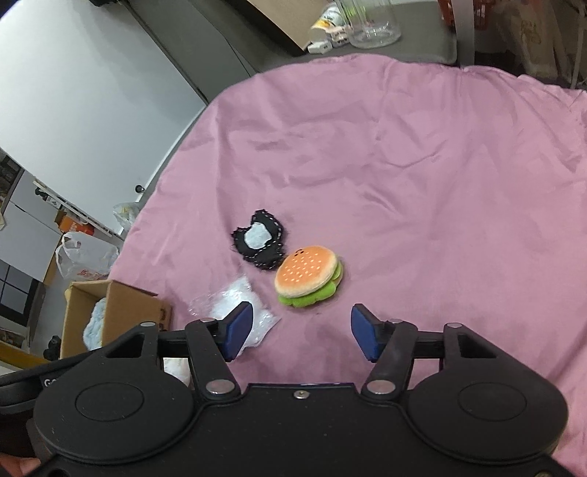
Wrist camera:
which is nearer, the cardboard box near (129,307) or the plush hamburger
the plush hamburger
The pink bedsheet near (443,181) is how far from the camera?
0.236 metres
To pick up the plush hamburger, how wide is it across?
0.061 metres
